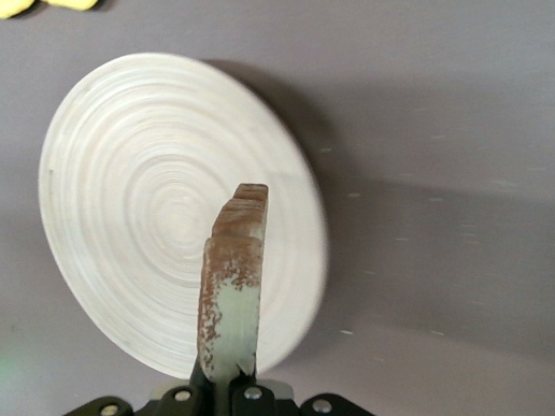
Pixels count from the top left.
Q1. In this picture, how far from the camera is the surface at (x=396, y=321)? Round it. Answer in a sentence.
A1. The camera is 34 cm from the surface at (x=396, y=321).

Q2. In this picture, how far from the camera is the surface at (x=495, y=142)? Round it. Answer in a sentence.
A2. The camera is 28 cm from the surface at (x=495, y=142).

Q3. In this picture, how far from the camera is the surface at (x=449, y=311)? Round it. Answer in a sentence.
A3. The camera is 33 cm from the surface at (x=449, y=311).

Q4. In this picture, how far from the camera is the surface at (x=188, y=142)? Round it. Answer in a sentence.
A4. The camera is 36 cm from the surface at (x=188, y=142).

